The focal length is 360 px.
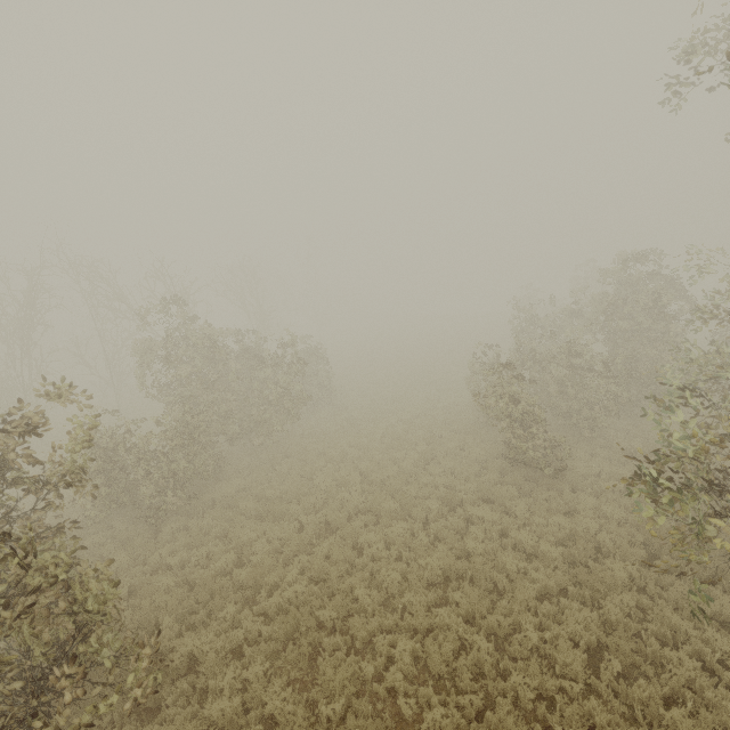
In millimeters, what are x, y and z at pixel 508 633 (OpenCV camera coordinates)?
(3174, 5956, 8094)

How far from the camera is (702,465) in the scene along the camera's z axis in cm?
670

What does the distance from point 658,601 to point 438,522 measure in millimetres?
5435

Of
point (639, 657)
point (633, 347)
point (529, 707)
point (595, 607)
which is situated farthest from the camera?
point (633, 347)

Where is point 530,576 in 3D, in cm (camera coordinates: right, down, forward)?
(418, 533, 920)

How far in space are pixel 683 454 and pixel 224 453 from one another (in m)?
17.9

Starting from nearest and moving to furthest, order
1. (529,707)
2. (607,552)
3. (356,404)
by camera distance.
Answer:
1. (529,707)
2. (607,552)
3. (356,404)

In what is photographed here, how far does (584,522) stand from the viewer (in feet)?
34.7

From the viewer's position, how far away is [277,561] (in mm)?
11078

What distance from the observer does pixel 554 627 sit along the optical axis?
25.6ft

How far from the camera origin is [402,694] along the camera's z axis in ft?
22.5

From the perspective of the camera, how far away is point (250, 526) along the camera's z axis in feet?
41.0

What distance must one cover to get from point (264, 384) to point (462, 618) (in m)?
12.2

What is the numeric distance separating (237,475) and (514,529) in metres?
11.4

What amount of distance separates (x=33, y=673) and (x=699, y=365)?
1550 cm

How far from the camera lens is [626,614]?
8016mm

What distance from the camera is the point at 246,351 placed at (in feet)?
61.3

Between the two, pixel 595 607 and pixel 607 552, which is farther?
pixel 607 552

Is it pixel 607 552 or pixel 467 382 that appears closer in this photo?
pixel 607 552

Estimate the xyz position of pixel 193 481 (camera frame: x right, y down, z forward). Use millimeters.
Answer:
(-6831, 4652, 14523)

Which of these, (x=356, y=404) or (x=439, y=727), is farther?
(x=356, y=404)

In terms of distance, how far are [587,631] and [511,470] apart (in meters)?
6.52
